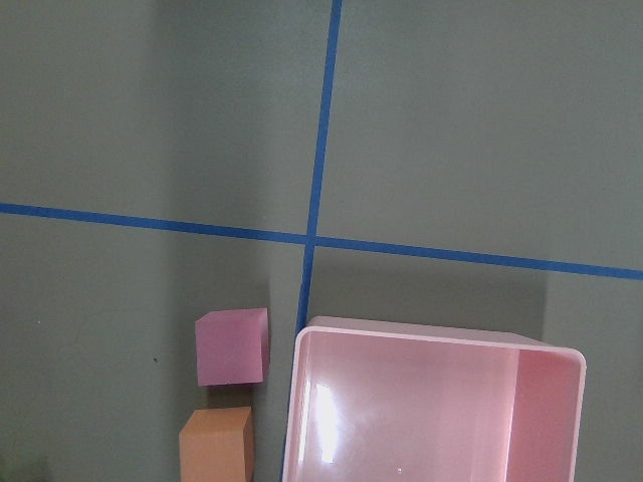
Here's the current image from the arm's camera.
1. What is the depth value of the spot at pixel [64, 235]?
48.3 cm
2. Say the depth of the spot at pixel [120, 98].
48.0 cm
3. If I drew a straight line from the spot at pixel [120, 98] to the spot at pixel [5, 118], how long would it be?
12.0 cm
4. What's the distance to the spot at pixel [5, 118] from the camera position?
47.8 cm
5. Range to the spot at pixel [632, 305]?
49.6 cm
